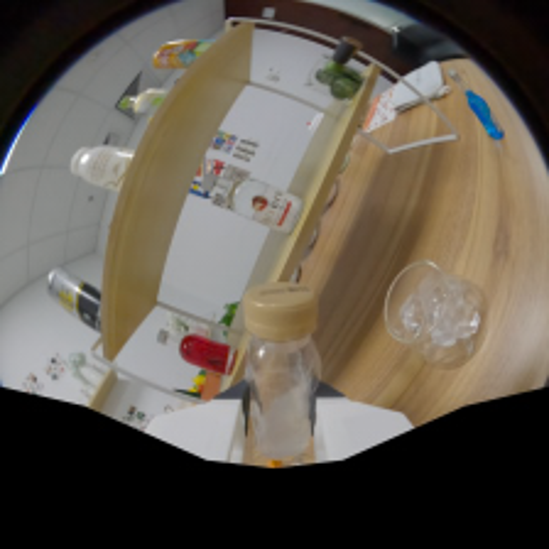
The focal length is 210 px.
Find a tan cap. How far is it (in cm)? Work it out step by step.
Location: (280, 307)
Edges: (243, 312), (317, 312)
Size in pixels = 317 - 243 = 74 px
Physical size ≈ 3.1 cm
Depth = focal length · physical size / size in pixels = 210 · 3.1 / 74 = 8.8 cm
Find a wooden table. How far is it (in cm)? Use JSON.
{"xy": [405, 209], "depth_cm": 26.9}
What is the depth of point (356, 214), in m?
0.42
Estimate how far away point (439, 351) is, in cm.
11.7
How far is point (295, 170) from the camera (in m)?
1.84
